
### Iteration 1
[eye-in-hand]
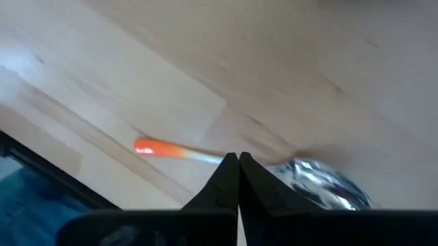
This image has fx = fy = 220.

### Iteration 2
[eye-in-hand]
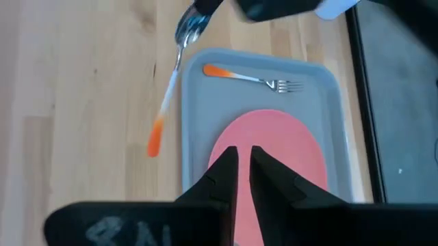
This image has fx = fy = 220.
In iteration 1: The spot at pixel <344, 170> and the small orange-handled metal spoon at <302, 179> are 1 inch apart.

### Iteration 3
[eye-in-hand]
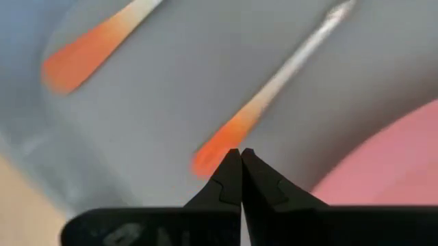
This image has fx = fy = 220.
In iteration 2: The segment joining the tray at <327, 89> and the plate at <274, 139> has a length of 8 inches.
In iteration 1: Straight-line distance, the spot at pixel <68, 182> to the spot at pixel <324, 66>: 11 inches.
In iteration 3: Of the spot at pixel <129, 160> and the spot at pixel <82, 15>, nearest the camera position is the spot at pixel <82, 15>.
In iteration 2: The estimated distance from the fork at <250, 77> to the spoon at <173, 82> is 6 inches.
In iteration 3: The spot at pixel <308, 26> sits 4 inches from the camera.
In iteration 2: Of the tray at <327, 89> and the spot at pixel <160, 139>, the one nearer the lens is the spot at pixel <160, 139>.
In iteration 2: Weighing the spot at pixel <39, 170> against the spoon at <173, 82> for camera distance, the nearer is the spot at pixel <39, 170>.
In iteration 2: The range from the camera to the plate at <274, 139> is 17 inches.
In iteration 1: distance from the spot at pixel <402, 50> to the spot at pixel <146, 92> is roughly 6 inches
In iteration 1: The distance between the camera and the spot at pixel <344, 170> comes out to 6 inches.
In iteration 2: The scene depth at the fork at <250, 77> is 17 inches.
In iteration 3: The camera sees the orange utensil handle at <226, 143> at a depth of 5 inches.
